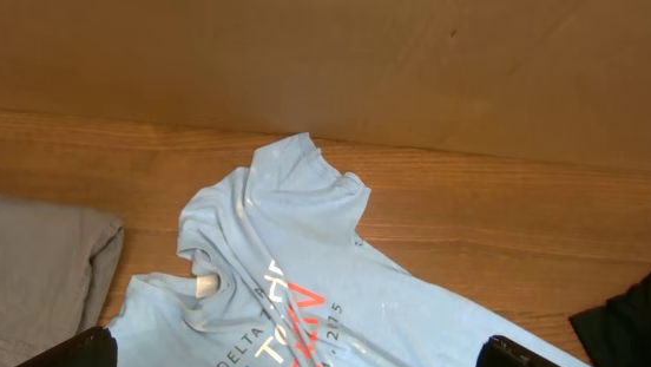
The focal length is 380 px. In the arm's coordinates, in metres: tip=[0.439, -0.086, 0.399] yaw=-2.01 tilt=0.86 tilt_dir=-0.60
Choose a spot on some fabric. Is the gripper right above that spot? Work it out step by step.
Fabric: pixel (326, 341)
Going straight down, the gripper lands at: (233, 366)
Offset right in the picture ≈ 0.114 m
Offset up in the picture ≈ 0.032 m
Picture right, in the arm's axes = (cos(yaw), sin(yaw)) = (cos(-2.01), sin(-2.01)) = (-0.425, -0.905)
Picture up, in the arm's axes = (-sin(yaw), cos(yaw)) = (0.905, -0.425)
Move = offset right · picture right + offset up · picture up = 0.114 · (-0.425, -0.905) + 0.032 · (0.905, -0.425) = (-0.019, -0.117) m
Goal = tip + move = (0.439, -0.086) + (-0.019, -0.117) = (0.420, -0.203) m
Length of the move = √((-0.019)² + (-0.117)²) = 0.119 m
Lined up (within 0.02 m)? 0.119 ≥ 0.02, so no
